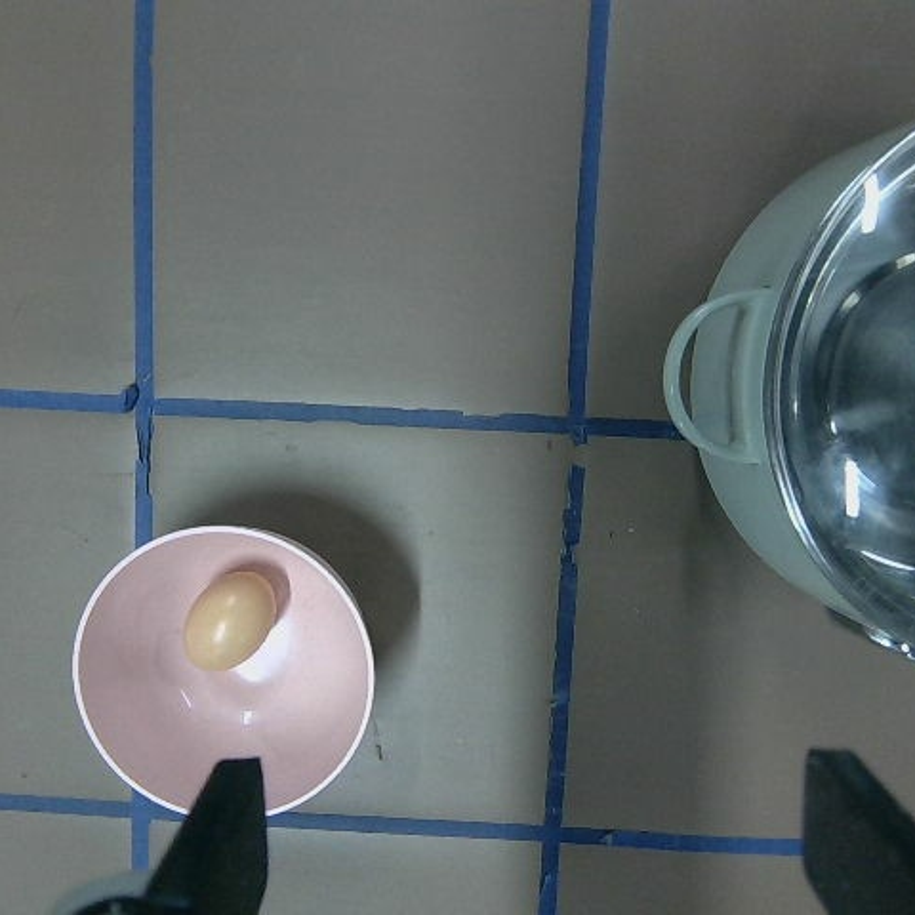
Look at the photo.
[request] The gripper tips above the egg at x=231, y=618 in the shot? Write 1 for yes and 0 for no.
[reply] 0.
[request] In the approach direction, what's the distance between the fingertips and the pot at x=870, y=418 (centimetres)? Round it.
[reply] Approximately 29 cm.
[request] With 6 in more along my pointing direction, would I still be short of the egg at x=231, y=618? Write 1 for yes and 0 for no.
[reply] 1
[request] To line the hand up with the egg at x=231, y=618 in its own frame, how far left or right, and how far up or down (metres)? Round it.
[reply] Shift 0.13 m left and 0.06 m down.
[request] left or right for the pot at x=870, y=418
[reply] It's right for the pot at x=870, y=418.
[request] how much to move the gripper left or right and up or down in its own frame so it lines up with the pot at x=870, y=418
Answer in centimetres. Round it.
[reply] Move the gripper 19 cm right and 5 cm up.
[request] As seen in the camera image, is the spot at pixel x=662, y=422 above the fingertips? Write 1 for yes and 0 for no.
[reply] 1.
